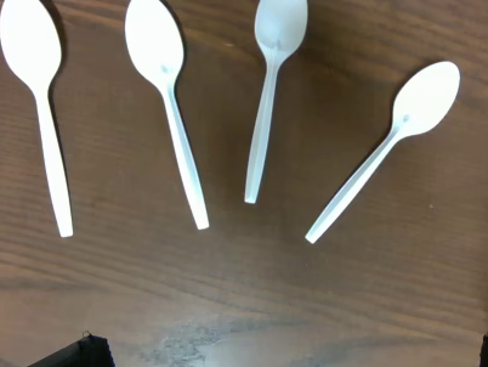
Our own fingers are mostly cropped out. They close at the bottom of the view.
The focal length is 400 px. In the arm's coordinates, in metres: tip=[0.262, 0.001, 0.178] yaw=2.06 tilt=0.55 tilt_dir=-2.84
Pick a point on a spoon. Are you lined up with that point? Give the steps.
Spoon: pixel (425, 99)
Where the gripper would land: (260, 289)
Gap right in the picture ~ 0.121 m
Gap up in the picture ~ 0.142 m
Picture right, in the arm's axes = (cos(yaw), sin(yaw)) = (cos(2.06), sin(2.06)) = (-0.470, 0.883)
Picture up, in the arm's axes = (-sin(yaw), cos(yaw)) = (-0.883, -0.470)
Move = gap right * picture right + gap up * picture up = 0.121 * (-0.470, 0.883) + 0.142 * (-0.883, -0.470) = (-0.182, 0.040) m
Goal = tip + move = (0.262, 0.001) + (-0.182, 0.040) = (0.080, 0.041) m
Distance to move = sqrt((-0.182)**2 + 0.040**2) = 0.186 m
Lined up (within 0.02 m)? 0.186 >= 0.02, so no
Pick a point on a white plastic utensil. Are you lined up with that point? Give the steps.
White plastic utensil: pixel (287, 37)
Where the gripper would land: (260, 289)
Gap right in the picture ~ 0.016 m
Gap up in the picture ~ 0.184 m
Picture right, in the arm's axes = (cos(yaw), sin(yaw)) = (cos(2.06), sin(2.06)) = (-0.470, 0.883)
Picture up, in the arm's axes = (-sin(yaw), cos(yaw)) = (-0.883, -0.470)
Move = gap right * picture right + gap up * picture up = 0.016 * (-0.470, 0.883) + 0.184 * (-0.883, -0.470) = (-0.170, -0.072) m
Goal = tip + move = (0.262, 0.001) + (-0.170, -0.072) = (0.092, -0.071) m
Distance to move = sqrt((-0.170)**2 + (-0.072)**2) = 0.185 m
Lined up (within 0.02 m)? 0.185 >= 0.02, so no
